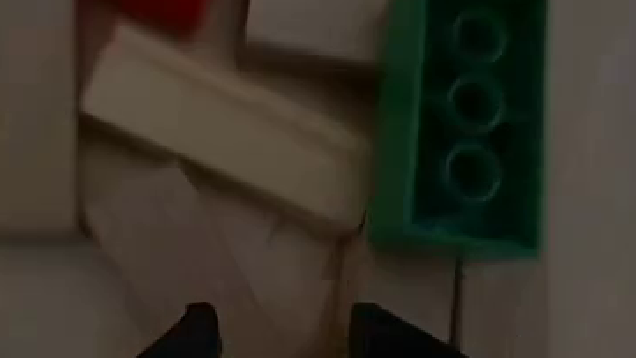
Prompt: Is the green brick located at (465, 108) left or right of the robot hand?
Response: right

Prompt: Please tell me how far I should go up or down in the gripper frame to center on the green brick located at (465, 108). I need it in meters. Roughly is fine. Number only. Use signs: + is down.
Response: -0.04

